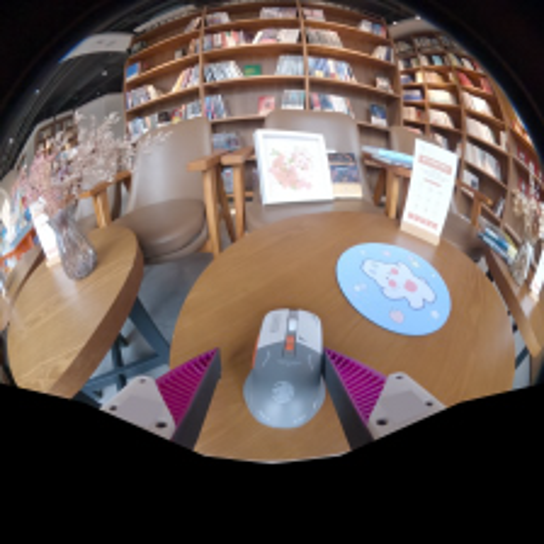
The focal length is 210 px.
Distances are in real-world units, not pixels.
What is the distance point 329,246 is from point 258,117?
66.38 inches

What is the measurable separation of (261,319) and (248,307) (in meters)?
0.025

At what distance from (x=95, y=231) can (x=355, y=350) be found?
735mm

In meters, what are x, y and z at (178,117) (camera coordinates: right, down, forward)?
(-0.864, -1.414, 1.421)

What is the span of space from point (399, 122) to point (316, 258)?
77.24 inches

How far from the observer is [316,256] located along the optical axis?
339mm

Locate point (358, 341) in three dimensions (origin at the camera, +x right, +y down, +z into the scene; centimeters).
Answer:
(9.6, 7.8, 21.5)

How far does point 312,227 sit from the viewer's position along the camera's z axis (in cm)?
41.5

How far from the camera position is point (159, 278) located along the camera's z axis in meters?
1.122

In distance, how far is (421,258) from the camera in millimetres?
327

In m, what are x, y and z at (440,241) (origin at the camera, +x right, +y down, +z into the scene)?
(0.401, -0.070, 0.382)

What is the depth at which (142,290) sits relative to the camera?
1042 mm

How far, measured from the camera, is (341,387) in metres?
0.096

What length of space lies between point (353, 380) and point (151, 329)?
0.587 m

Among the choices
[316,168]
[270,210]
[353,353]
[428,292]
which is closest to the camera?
[353,353]

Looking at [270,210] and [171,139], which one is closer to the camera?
[270,210]

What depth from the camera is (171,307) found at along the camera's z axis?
37.51 inches

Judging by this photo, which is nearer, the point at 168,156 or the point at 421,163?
the point at 421,163

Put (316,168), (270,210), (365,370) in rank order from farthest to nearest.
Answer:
(316,168) > (270,210) > (365,370)

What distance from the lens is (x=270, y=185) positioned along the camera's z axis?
2.337ft

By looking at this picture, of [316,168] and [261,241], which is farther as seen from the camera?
[316,168]

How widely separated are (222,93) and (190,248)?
1.730 meters

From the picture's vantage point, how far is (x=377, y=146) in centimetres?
172.6
